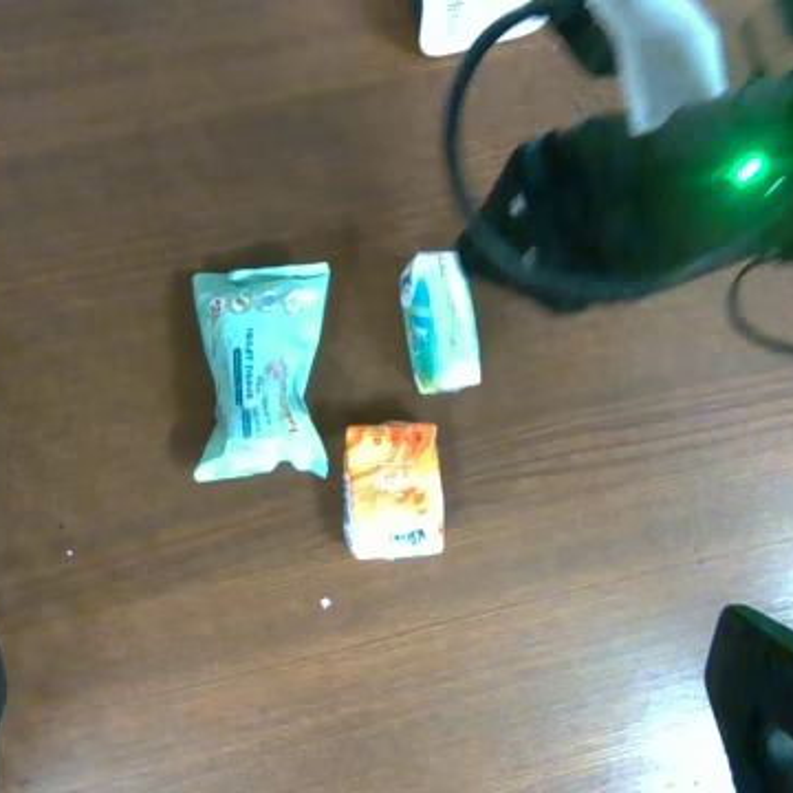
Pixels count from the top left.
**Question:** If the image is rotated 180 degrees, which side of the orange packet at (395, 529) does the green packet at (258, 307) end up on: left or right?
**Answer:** right

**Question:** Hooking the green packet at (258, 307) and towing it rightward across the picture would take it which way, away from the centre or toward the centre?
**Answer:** toward the centre

